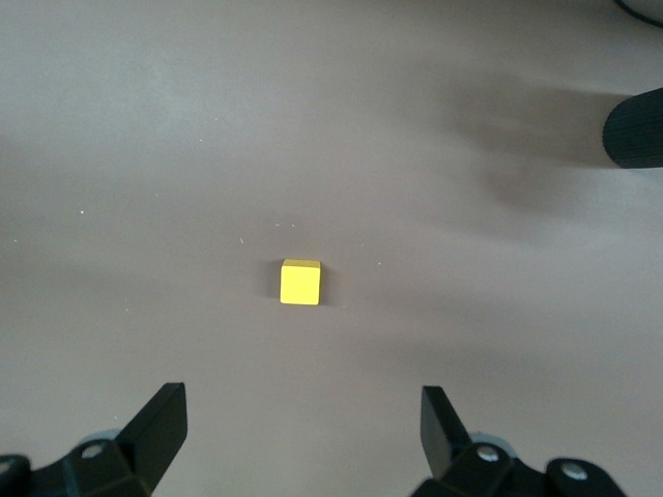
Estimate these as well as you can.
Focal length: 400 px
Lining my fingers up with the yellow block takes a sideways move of 0.028 m to the left.
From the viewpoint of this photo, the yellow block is 0.514 m away.
